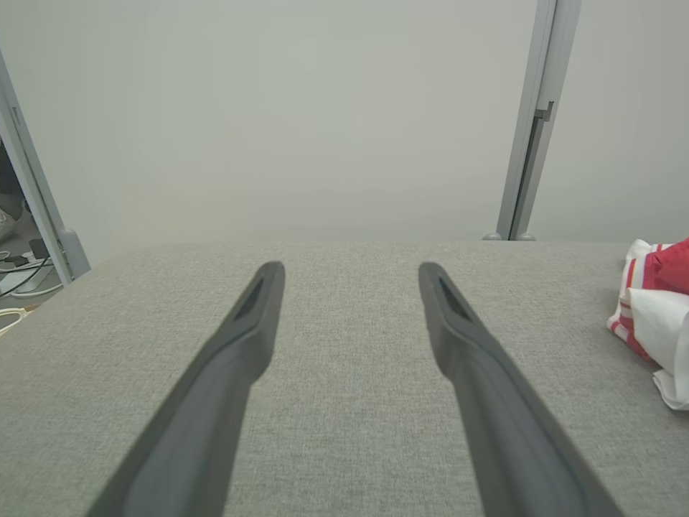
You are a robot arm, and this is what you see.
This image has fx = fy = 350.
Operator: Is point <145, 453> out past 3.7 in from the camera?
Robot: No
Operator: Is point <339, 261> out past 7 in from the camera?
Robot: Yes
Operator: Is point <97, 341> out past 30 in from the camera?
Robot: No
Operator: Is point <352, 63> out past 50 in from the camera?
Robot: No
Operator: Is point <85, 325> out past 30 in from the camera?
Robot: No
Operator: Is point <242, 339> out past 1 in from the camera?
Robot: Yes
